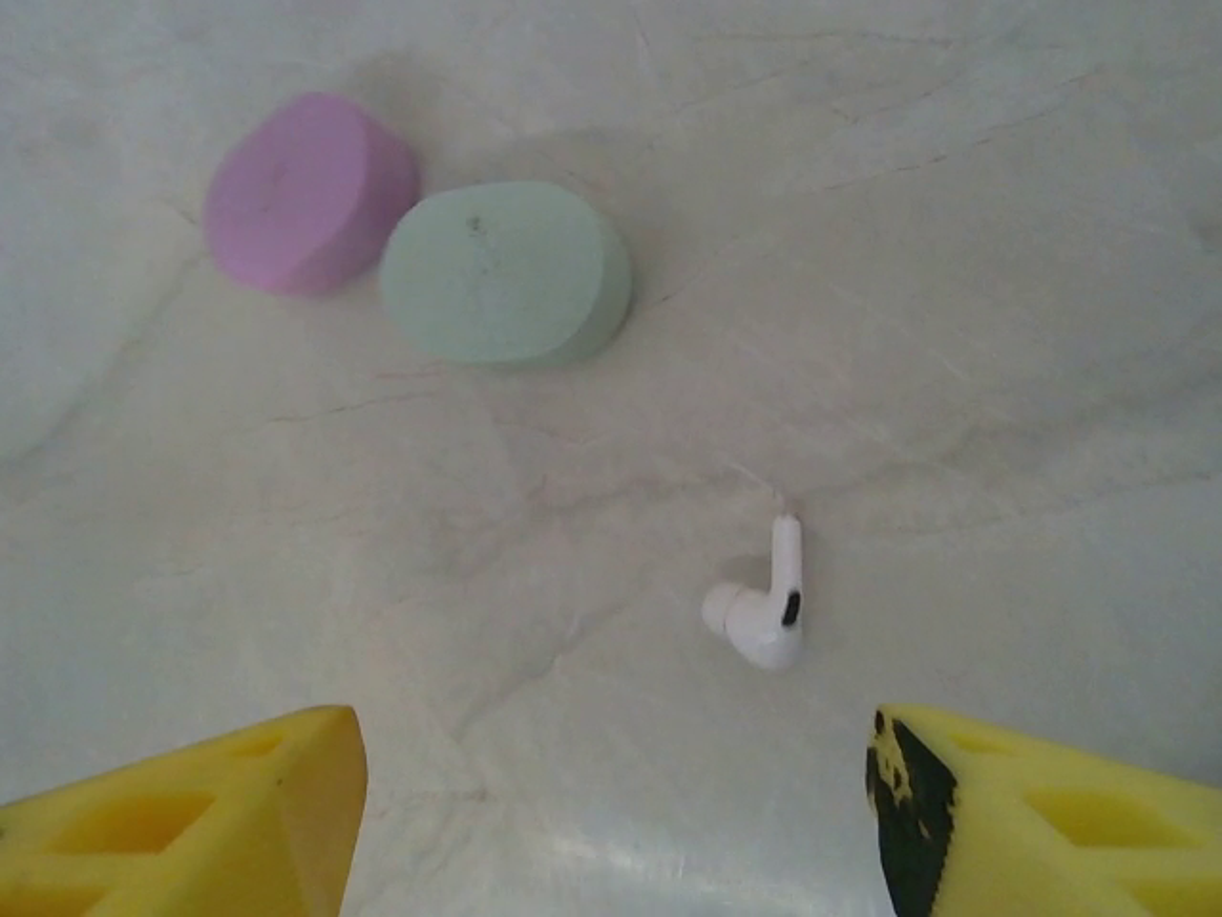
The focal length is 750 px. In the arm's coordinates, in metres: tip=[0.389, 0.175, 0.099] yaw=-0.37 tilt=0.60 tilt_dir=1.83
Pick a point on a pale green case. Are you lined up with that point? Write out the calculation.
Pale green case: pixel (506, 274)
Where the gripper would land if it went straight down: (740, 630)
Gap right in the picture ≈ -0.046 m
Gap up in the picture ≈ 0.078 m
Picture right, in the arm's axes = (cos(yaw), sin(yaw)) = (cos(-0.37), sin(-0.37)) = (0.932, -0.362)
Picture up, in the arm's axes = (-sin(yaw), cos(yaw)) = (0.362, 0.932)
Move = gap right · picture right + gap up · picture up = -0.046 · (0.932, -0.362) + 0.078 · (0.362, 0.932) = (-0.015, 0.089) m
Target = tip + move = (0.389, 0.175) + (-0.015, 0.089) = (0.374, 0.264) m
Length of the move = √((-0.015)² + 0.089²) = 0.090 m
Lined up (within 0.02 m)? 0.090 ≥ 0.02, so no
